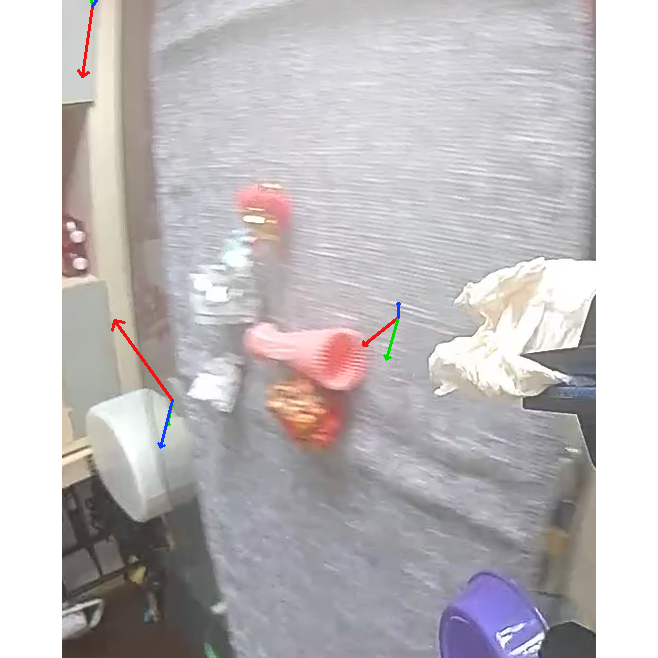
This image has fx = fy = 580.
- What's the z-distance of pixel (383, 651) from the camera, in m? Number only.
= 0.430
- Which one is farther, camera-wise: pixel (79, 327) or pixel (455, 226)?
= pixel (79, 327)
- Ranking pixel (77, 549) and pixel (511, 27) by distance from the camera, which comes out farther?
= pixel (77, 549)
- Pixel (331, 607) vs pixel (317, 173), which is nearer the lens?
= pixel (317, 173)
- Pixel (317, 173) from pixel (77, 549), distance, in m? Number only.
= 2.196
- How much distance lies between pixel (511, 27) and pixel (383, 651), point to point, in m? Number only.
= 0.457
